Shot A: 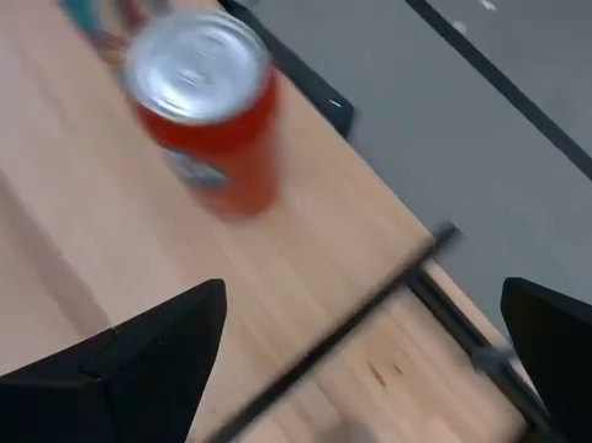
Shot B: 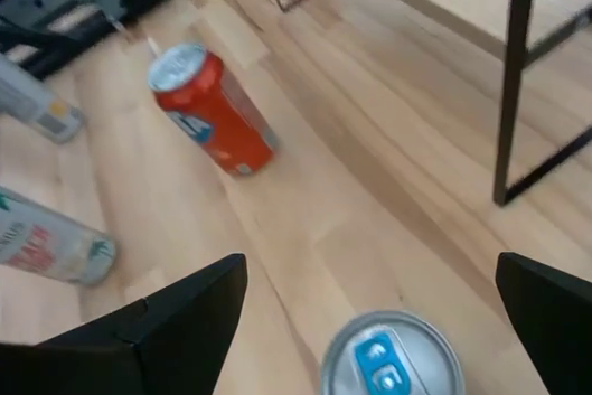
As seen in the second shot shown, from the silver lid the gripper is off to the right.
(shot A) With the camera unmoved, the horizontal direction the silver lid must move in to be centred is right.
